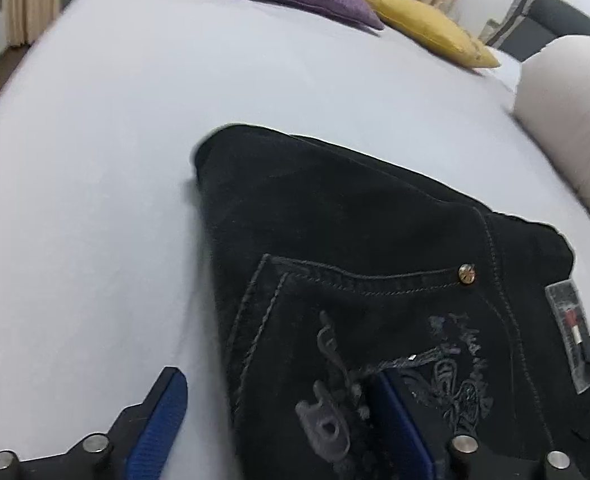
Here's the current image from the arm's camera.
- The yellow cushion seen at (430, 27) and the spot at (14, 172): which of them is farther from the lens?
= yellow cushion seen at (430, 27)
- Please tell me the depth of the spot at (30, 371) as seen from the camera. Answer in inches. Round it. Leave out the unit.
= 5
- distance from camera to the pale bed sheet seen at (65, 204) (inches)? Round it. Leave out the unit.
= 7
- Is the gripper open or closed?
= The gripper is open.
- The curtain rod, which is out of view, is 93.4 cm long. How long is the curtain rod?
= 93.4 cm
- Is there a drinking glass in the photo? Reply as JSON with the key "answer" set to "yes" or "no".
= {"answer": "no"}
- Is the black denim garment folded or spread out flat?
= Folded
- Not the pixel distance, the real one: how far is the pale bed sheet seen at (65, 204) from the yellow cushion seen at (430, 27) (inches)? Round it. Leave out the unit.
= 39
